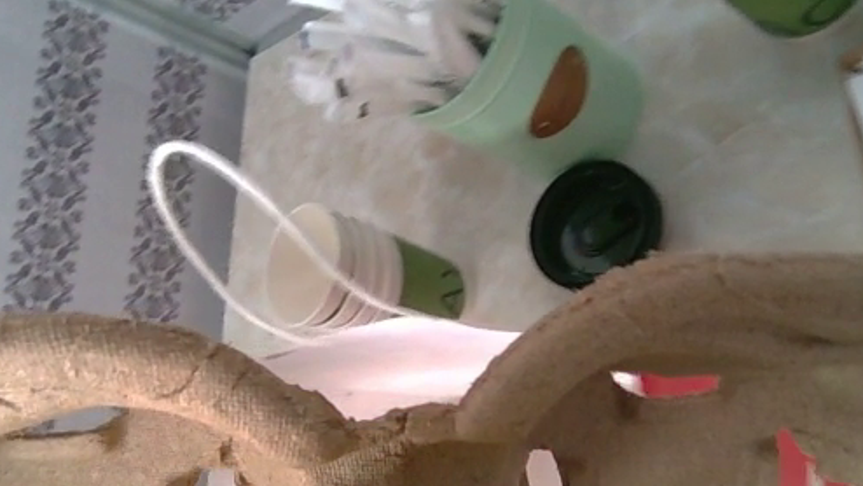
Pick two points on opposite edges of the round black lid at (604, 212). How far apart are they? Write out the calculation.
Actual size ~ 8.8 cm
Endpoints: (532, 249), (651, 189)
Apparent size = sqrt((651 - 532)**2 + (249 - 189)**2) = 133 px
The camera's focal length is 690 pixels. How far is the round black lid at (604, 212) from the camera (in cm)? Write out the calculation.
Distance = focal length * actual size / apparent size = 690 * 8.8 / 133 = 45.7 cm
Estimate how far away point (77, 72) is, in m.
0.807
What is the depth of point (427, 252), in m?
0.542
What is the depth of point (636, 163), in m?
0.479
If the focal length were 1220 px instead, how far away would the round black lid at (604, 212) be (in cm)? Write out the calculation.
Distance = focal length * actual size / apparent size = 1220 * 8.8 / 133 = 80.7 cm
